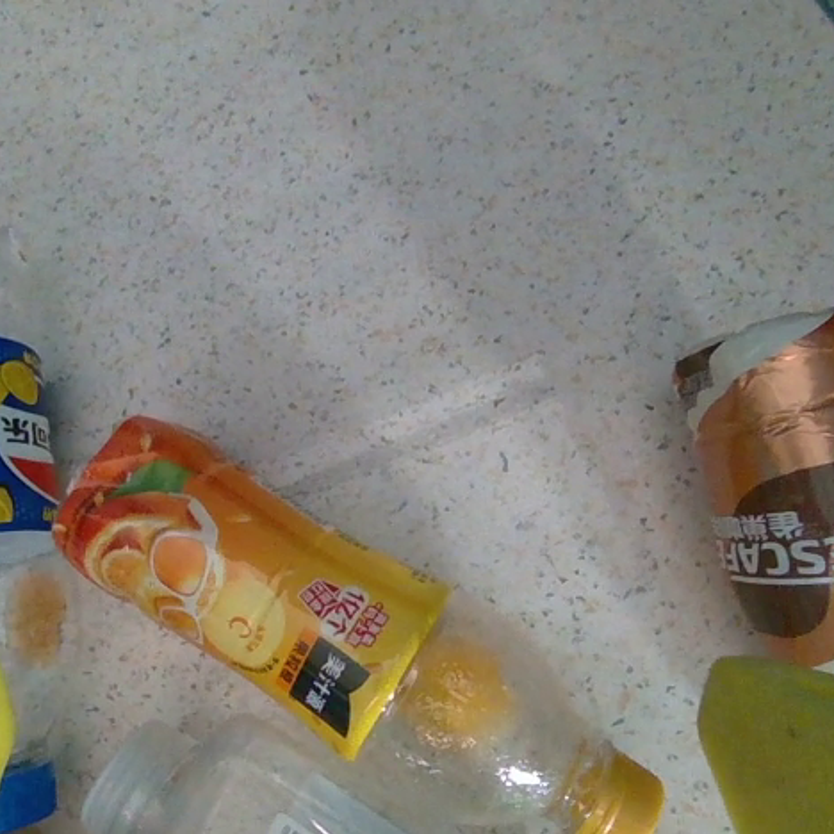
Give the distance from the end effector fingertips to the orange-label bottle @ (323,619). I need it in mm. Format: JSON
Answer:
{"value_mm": 114}
